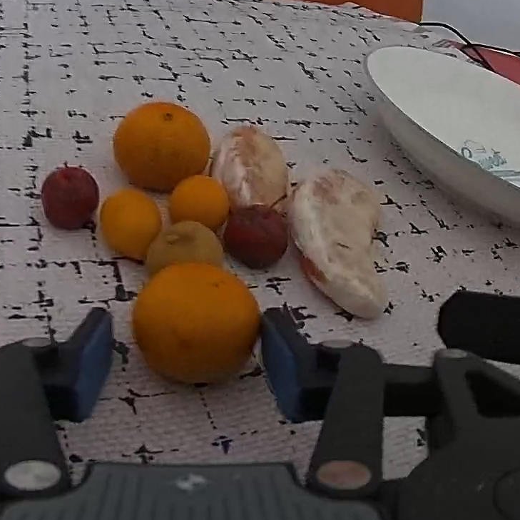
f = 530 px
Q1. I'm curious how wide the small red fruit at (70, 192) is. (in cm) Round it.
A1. I'd say 2 centimetres.

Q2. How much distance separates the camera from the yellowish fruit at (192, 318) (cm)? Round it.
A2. The yellowish fruit at (192, 318) sits about 14 centimetres away.

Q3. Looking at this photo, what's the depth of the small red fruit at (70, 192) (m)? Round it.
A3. 0.20 metres from the camera.

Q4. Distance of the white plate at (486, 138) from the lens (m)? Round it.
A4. The depth is 0.34 metres.

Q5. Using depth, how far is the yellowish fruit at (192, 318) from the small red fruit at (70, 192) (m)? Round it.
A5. About 0.08 metres apart.

